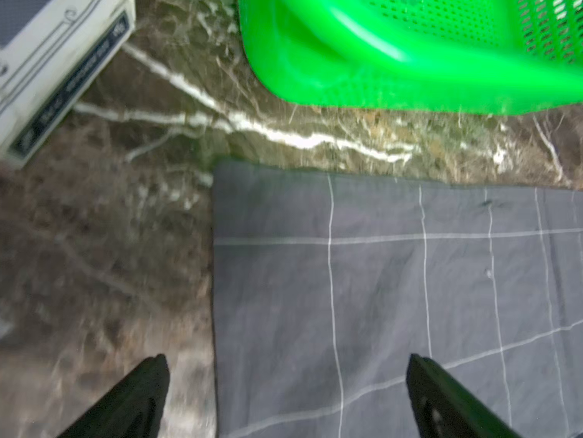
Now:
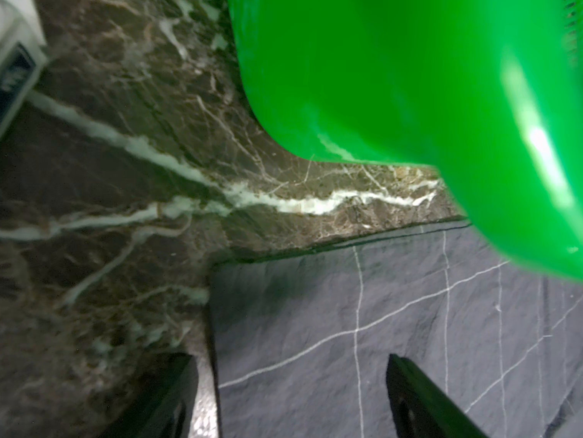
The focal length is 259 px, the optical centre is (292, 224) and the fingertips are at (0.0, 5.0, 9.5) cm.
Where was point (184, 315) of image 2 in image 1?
[195, 190]
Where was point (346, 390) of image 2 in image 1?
[318, 288]
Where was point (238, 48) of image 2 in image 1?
[242, 28]
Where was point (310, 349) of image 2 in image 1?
[287, 242]
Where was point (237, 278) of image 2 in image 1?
[232, 170]
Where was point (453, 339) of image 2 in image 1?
[434, 287]
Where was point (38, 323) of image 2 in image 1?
[110, 167]
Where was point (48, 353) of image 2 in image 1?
[113, 186]
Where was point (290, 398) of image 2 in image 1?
[268, 275]
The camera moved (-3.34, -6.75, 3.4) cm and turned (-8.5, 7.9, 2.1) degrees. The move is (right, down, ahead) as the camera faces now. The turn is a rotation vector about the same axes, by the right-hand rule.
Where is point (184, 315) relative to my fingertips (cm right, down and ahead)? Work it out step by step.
In image 1: (195, 190)
Lens distortion: small
Corrected for the turn = (195, 190) rotated by (8.5, -7.9, -2.1) degrees = (146, 151)
Parallax in y = 151 - 315 = -164 px
Pixels from centre = 151 - 224 = -73 px
Depth = (focal length · move down - pixels from centre · move ahead) / parallax = (259 · (-6.75) - (-73) · 3.4) / (-164) = (-1748.25 - (-248.2)) / (-164) = -1500.05 / (-164) = 9.1 cm
Right of the camera ≈ -3.8 cm
Down from the camera ≈ 3.0 cm
From the fingertips = (right, down, depth) - fingertips = (-3.8, 3.0, 9.1) - (0.0, 5.0, 9.5) = (-3.8, -2.0, -0.4) cm
Between the fingers? no
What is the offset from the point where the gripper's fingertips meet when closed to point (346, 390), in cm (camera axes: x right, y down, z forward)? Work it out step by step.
In image 1: (318, 288)
Lens distortion: small
Corrected for the turn = (318, 288) rotated by (8.5, -7.9, -2.1) degrees = (284, 248)
Parallax in y = 248 - 390 = -142 px
Pixels from centre = 248 - 224 = 24 px
Depth = (focal length · move down - pixels from centre · move ahead) / parallax = (259 · (-6.75) - 24 · 3.4) / (-142) = (-1748.25 - 81.6) / (-142) = -1829.85 / (-142) = 12.9 cm
Right of the camera ≈ 2.7 cm
Down from the camera ≈ 7.8 cm
From the fingertips = (right, down, depth) - fingertips = (2.7, 7.8, 12.9) - (0.0, 5.0, 9.5) = (2.7, 2.8, 3.4) cm
Between the fingers? no
